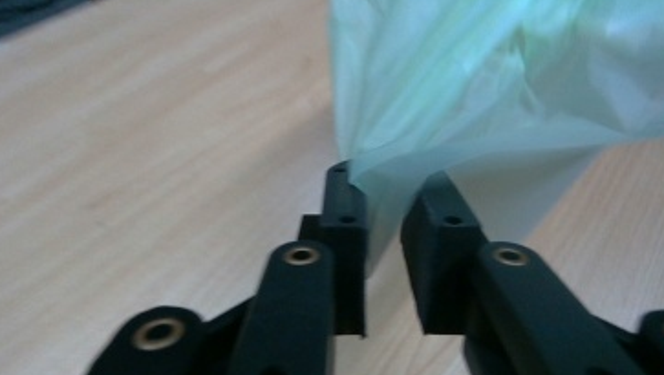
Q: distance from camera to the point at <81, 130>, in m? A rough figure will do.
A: Around 0.32 meters
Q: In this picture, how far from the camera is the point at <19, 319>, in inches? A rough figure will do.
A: Around 9 inches
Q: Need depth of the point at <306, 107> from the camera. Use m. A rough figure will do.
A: Around 0.33 meters
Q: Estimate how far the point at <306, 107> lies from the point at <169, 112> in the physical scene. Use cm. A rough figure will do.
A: Around 11 centimeters
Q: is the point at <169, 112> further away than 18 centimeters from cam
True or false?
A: True
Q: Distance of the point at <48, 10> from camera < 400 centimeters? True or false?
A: True
